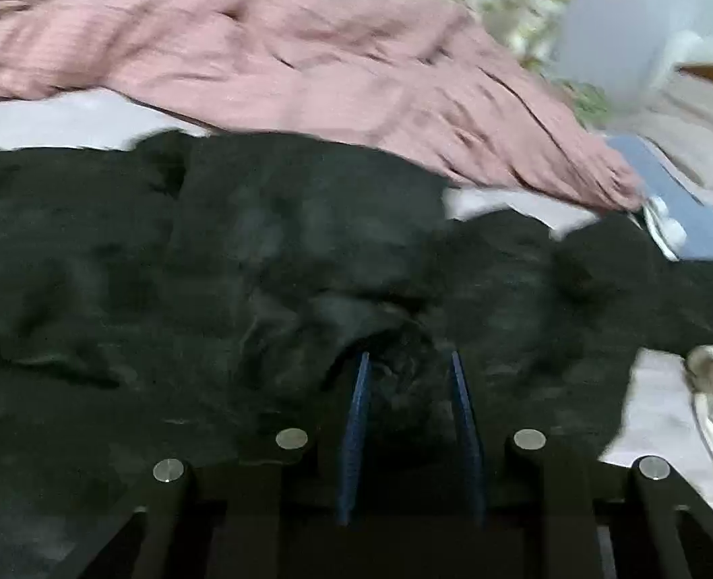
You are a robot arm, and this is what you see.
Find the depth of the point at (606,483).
Roughly 0.061 m.
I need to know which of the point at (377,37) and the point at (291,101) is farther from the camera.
The point at (377,37).
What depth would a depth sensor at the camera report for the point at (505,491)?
Roughly 0.064 m.
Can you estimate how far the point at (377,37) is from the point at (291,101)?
Roughly 0.266 m.
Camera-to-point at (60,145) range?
Roughly 0.375 m.
